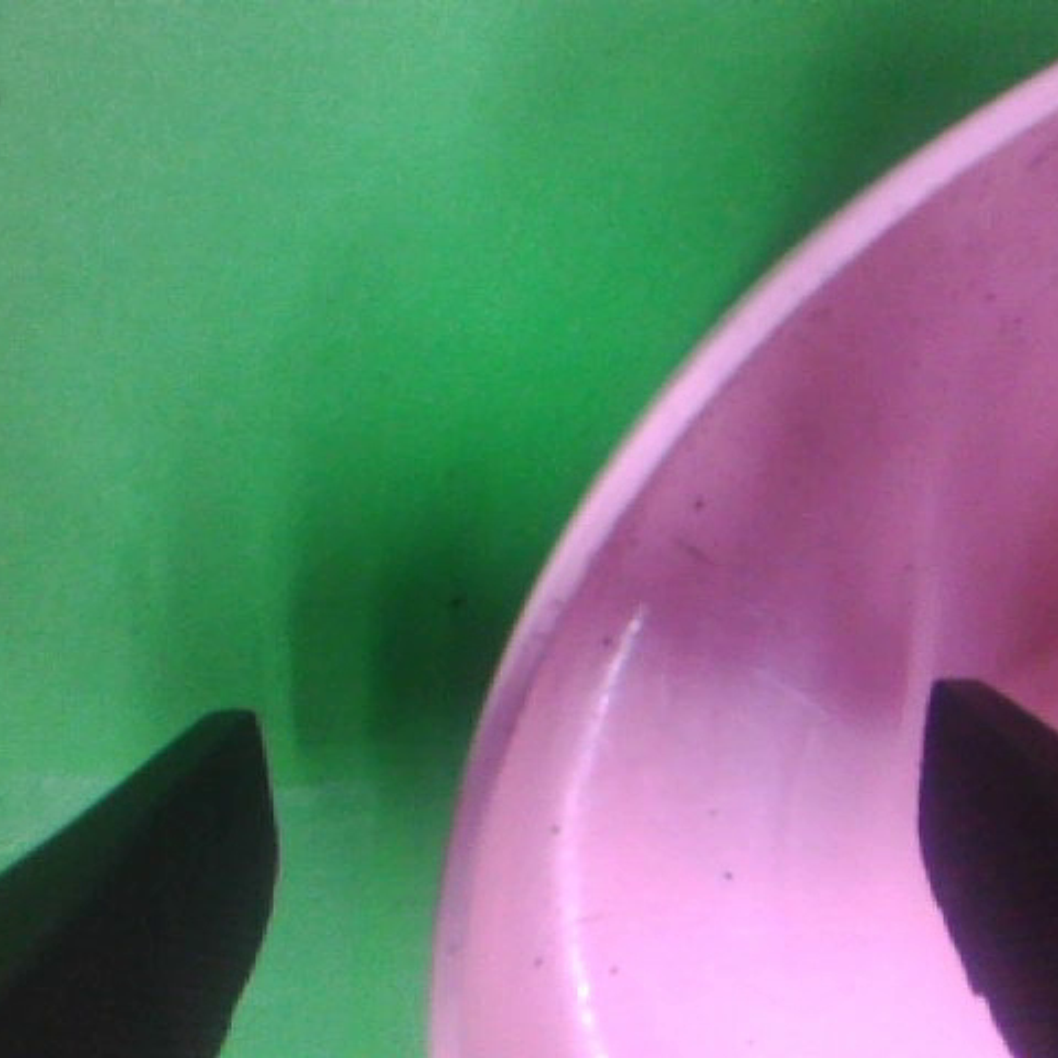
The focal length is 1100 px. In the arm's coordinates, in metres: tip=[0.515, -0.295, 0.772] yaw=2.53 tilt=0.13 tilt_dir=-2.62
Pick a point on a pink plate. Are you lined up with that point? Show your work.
Pink plate: pixel (750, 728)
Going straight down, the gripper lands at: (571, 750)
Gap right in the image ≈ 0.020 m
Gap up in the image ≈ 0.002 m
Image right, in the arm's axes = (cos(yaw), sin(yaw)) = (cos(2.53), sin(2.53)) = (-0.819, 0.574)
Image up, in the arm's axes = (-sin(yaw), cos(yaw)) = (-0.574, -0.819)
Move = gap right · image right + gap up · image up = 0.020 · (-0.819, 0.574) + 0.002 · (-0.574, -0.819) = (-0.018, 0.010) m
Goal = tip + move = (0.515, -0.295) + (-0.018, 0.010) = (0.497, -0.285) m
Distance to move = √((-0.018)² + 0.010²) = 0.021 m
Lined up (within 0.02 m)? 0.021 ≥ 0.02, so no
